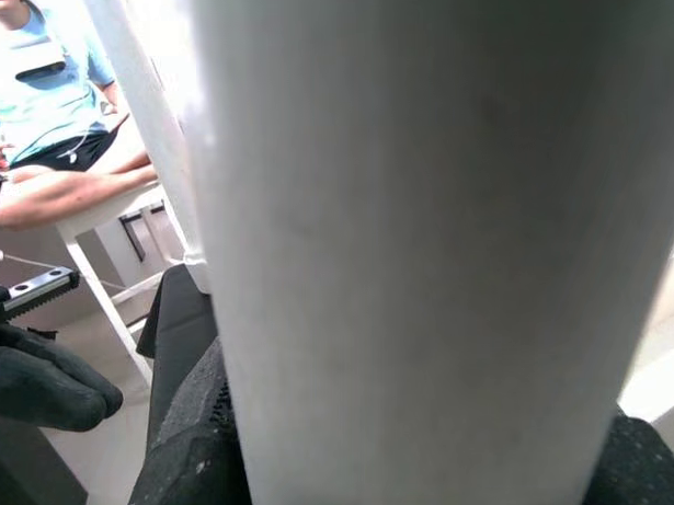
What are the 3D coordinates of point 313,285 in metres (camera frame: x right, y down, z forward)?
(-0.003, 0.004, 0.049)

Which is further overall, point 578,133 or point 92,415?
point 92,415

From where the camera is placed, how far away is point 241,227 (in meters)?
0.05

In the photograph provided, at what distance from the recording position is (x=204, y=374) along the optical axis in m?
0.08

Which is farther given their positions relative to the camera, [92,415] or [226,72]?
[92,415]

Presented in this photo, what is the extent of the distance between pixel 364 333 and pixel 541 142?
0.087 feet

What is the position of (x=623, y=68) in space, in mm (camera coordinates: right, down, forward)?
(25, -16, 38)

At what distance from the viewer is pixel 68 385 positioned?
0.657ft

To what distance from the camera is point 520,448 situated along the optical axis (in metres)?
0.06

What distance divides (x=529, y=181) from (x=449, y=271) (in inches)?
0.45

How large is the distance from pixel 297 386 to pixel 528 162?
3.7 cm

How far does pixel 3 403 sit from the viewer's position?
0.642 feet

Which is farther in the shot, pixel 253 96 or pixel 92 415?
pixel 92 415

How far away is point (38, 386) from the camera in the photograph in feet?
0.64

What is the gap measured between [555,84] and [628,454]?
0.06 meters

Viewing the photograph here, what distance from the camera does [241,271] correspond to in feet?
0.17

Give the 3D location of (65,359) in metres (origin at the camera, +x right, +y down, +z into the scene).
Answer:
(-0.130, 0.051, 0.210)

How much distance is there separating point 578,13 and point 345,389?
0.04 m

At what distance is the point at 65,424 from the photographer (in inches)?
7.76

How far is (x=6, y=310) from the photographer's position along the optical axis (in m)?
0.23

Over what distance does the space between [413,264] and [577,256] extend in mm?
17
